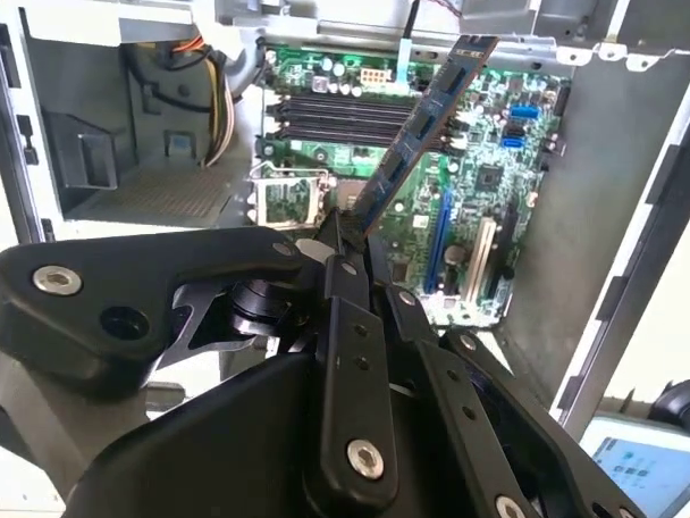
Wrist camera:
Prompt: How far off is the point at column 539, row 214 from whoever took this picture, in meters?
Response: I'd estimate 0.398 metres.

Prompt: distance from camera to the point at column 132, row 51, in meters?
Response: 0.342 metres from the camera.

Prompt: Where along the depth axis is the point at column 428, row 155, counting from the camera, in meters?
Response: 0.379 metres or so.

